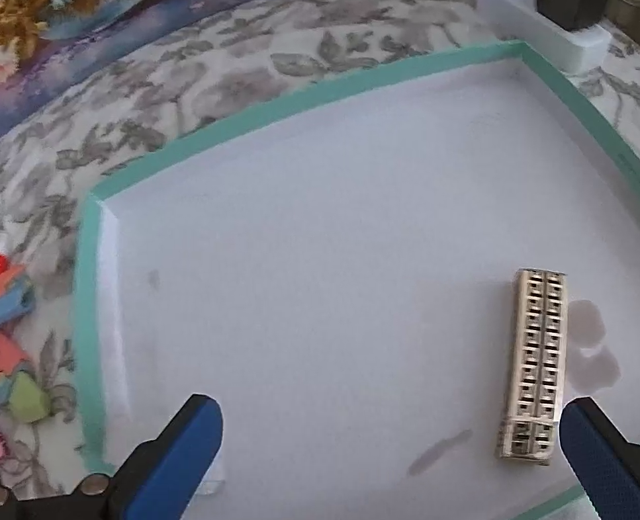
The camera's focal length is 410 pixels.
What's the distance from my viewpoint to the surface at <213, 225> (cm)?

Looks like 22.0 centimetres.

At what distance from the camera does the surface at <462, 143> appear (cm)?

Close to 21.2 centimetres.

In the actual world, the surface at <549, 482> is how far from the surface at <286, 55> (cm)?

Approximately 32.5 centimetres.

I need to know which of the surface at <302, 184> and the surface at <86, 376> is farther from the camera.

Probably the surface at <302, 184>.

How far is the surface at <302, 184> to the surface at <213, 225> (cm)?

They're about 5.4 centimetres apart.

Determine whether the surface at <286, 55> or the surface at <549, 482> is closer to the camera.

That's the surface at <549, 482>.

